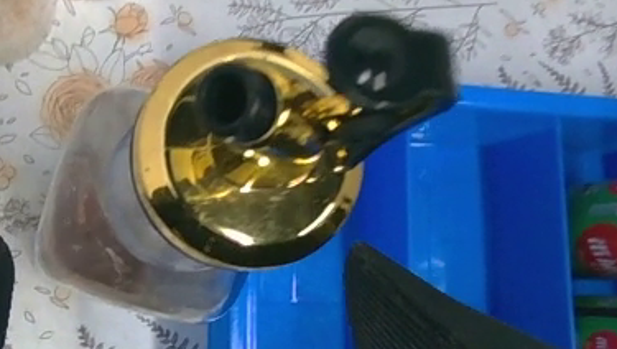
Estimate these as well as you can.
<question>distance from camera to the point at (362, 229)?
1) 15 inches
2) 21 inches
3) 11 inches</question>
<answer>1</answer>
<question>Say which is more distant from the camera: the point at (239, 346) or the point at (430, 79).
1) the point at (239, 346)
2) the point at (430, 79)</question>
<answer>1</answer>
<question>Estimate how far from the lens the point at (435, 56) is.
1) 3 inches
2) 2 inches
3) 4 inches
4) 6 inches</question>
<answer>1</answer>
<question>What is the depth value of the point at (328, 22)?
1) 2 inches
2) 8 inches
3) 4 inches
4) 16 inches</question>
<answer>4</answer>
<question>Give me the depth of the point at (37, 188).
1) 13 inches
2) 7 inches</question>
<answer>1</answer>
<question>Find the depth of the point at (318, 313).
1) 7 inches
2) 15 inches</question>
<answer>2</answer>
